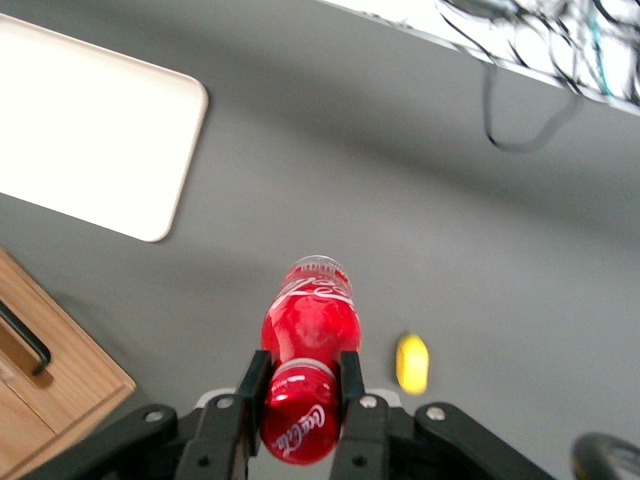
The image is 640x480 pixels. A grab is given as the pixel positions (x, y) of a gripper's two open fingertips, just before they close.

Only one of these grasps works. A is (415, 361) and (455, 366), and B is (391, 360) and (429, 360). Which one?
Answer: B

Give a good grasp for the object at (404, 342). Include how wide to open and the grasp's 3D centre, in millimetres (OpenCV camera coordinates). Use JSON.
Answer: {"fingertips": [[391, 359], [429, 361]], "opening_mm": 61, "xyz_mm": [136, 191, 610]}

